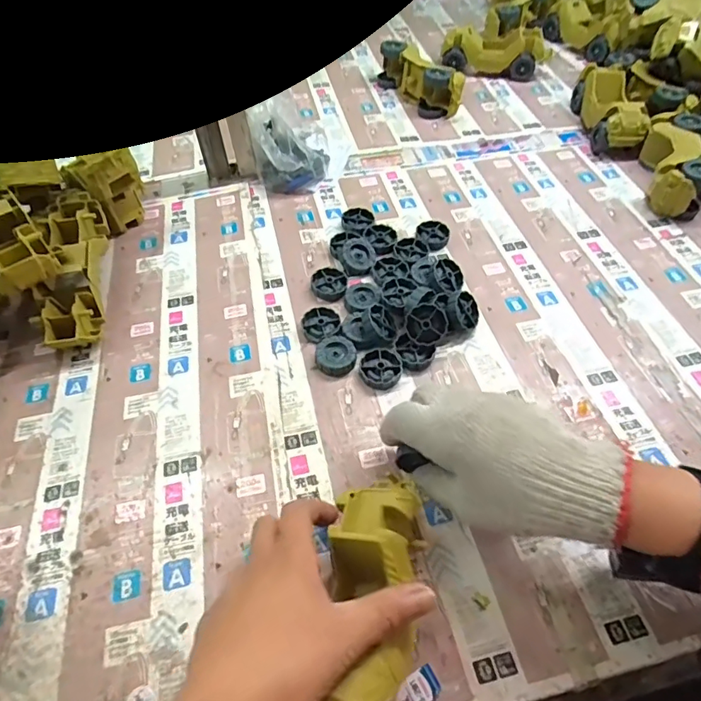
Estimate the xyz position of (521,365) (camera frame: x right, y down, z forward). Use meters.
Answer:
(0.164, 0.015, 0.470)

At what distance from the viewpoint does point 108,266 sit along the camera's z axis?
56.2cm

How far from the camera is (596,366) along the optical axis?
46.4 cm

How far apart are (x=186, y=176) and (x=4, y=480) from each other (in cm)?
42.5

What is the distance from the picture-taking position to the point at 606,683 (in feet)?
1.065

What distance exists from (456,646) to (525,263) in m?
0.392

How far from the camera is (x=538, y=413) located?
0.330 m

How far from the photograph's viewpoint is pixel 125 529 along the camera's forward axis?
380 millimetres

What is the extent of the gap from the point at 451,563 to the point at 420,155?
539 mm

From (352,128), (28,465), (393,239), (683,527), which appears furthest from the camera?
(352,128)

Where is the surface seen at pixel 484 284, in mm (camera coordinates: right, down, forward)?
(147, -72, 536)

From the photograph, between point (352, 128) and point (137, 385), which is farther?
point (352, 128)

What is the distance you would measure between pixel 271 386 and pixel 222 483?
0.098m

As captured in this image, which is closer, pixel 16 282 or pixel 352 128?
pixel 16 282

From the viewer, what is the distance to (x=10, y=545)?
0.377m

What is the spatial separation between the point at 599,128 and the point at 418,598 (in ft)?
2.149

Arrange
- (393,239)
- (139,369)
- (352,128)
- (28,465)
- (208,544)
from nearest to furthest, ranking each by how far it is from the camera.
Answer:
(208,544), (28,465), (139,369), (393,239), (352,128)

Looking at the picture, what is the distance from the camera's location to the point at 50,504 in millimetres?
395

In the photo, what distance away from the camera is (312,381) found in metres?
0.456

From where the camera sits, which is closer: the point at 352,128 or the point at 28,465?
the point at 28,465

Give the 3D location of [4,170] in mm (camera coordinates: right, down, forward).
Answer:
(-347, -180, 491)

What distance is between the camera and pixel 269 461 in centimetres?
40.9

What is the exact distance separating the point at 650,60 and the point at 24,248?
2.659 ft
